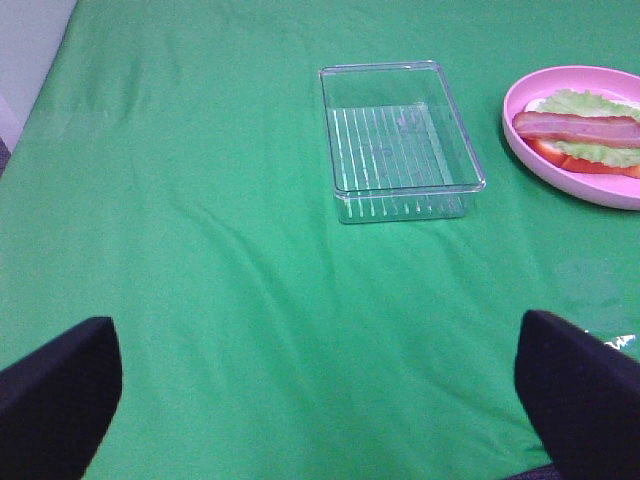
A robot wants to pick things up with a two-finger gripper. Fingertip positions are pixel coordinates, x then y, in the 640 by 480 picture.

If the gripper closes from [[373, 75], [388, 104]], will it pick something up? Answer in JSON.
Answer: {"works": true}

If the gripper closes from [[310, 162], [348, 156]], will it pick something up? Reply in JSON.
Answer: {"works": true}

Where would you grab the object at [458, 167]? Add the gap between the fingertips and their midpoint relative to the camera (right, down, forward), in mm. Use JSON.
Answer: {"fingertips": [[427, 139], [474, 139]], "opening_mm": 48, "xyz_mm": [138, -81, 512]}

